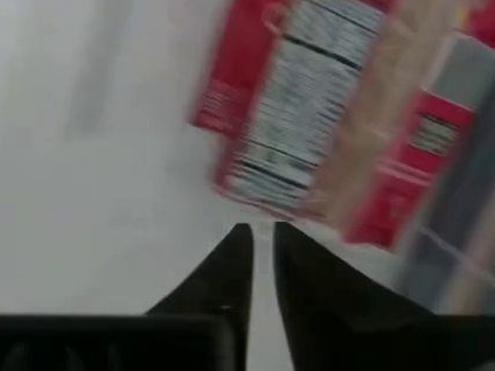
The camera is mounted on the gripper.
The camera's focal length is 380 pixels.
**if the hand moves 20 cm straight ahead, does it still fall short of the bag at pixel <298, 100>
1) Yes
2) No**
2) No

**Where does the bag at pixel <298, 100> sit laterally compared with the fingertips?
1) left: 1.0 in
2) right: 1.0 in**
2) right: 1.0 in

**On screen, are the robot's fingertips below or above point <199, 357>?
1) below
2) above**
2) above

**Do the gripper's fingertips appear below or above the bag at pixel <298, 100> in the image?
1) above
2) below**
2) below

